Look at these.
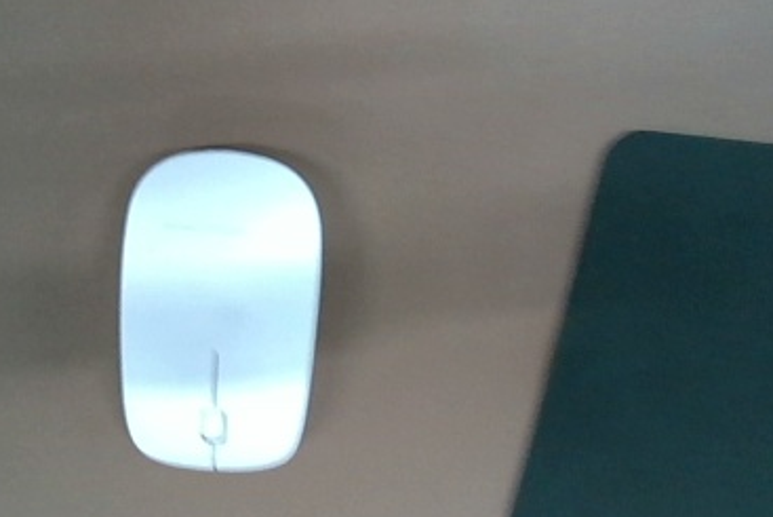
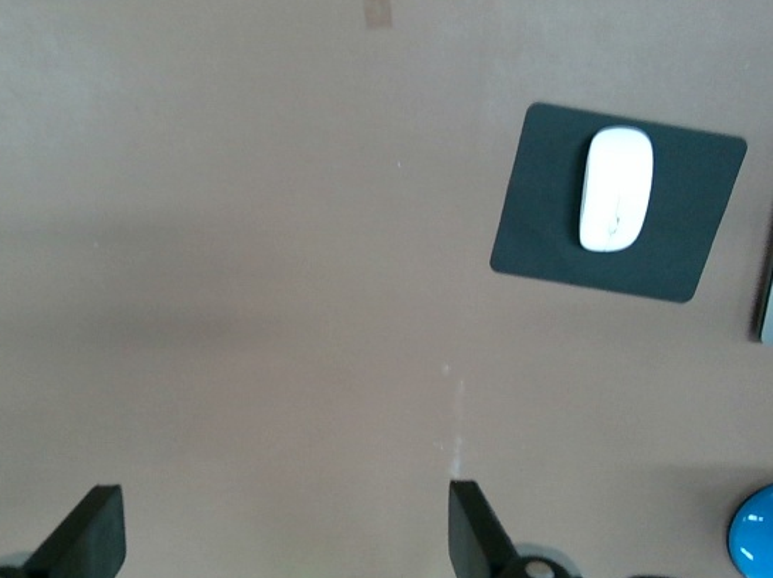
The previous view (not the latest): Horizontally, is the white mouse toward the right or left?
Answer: Left.
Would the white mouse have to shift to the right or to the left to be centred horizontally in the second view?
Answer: Left.
